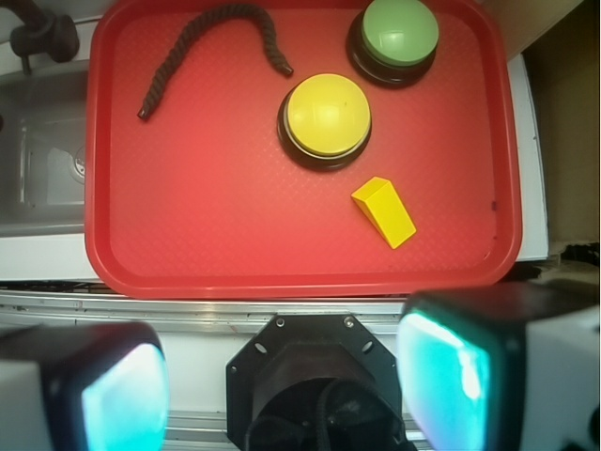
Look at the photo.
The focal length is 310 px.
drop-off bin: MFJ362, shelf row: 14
### How far from pixel (400, 256) is the yellow wedge at (385, 212)?
46 mm

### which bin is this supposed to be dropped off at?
bin MFJ362

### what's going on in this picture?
a gripper is above a red tray holding a dark piece of rope, two round domed buttons and a small wedge-shaped block, with part of a toy-like sink at the left.

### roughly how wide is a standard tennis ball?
a tennis ball is about 6.7 cm across.

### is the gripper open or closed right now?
it's open

